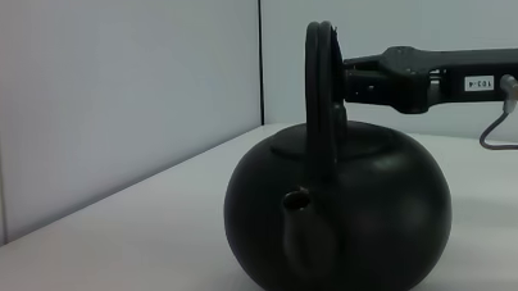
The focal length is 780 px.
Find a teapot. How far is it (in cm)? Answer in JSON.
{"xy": [340, 210], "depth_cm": 43.1}
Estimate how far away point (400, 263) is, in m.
0.436
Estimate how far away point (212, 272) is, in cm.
53.4
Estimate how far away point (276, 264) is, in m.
0.443
